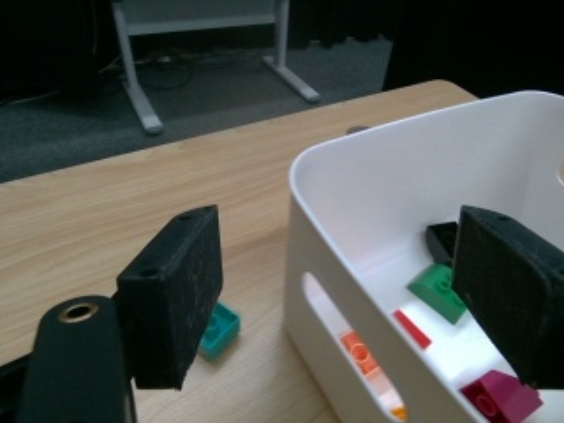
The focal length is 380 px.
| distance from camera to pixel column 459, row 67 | 46.5 in. |
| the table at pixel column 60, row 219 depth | 14.1 in. |
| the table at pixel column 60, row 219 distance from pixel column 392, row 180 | 11.6 in. |
